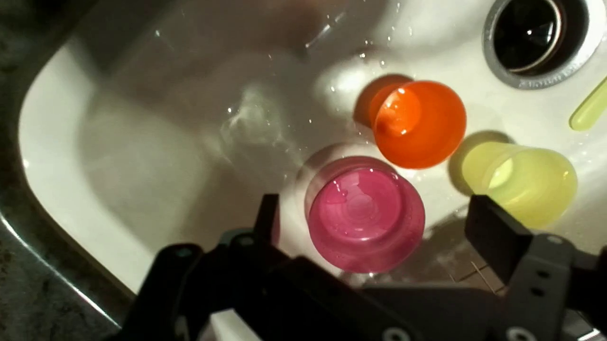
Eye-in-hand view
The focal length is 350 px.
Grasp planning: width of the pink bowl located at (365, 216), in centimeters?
11.6cm
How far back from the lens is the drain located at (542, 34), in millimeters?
Roughly 358mm.
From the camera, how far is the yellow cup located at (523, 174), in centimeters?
Roughly 34.9cm from the viewpoint.
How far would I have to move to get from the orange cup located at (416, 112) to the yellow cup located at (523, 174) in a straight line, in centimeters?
Around 12.8cm.
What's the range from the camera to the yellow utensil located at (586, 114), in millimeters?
Its depth is about 359mm.
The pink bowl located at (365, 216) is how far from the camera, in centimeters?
The depth is 39.7cm.
